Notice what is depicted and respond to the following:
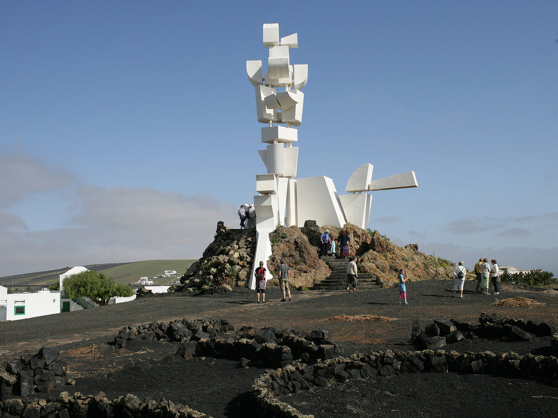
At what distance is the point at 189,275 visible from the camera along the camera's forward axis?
90.4ft

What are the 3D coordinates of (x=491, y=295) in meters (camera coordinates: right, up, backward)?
(7.37, -3.02, -18.02)

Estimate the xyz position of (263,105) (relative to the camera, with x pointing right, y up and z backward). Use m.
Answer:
(-0.80, 5.30, -26.74)

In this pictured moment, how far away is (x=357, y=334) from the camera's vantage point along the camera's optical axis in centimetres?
1113

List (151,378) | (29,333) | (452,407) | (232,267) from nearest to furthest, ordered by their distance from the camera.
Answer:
(452,407)
(151,378)
(29,333)
(232,267)

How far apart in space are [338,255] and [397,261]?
2865 mm

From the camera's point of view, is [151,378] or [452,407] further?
[151,378]

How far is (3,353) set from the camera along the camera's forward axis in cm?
1079

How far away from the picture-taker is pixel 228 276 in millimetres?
23752

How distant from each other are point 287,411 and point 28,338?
9548 mm

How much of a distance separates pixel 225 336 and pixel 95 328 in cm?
484

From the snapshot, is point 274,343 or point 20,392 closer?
point 20,392

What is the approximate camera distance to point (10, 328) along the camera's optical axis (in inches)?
593

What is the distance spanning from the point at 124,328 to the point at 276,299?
8480 millimetres

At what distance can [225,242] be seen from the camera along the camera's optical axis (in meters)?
27.6

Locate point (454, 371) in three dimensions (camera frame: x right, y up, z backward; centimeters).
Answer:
(270, -251, -802)

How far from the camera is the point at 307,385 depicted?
24.2ft

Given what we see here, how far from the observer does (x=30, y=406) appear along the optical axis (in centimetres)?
658

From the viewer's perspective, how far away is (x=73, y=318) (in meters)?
16.7

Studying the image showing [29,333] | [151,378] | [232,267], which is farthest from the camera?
[232,267]

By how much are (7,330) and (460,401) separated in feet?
41.3

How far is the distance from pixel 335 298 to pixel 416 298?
2780 millimetres
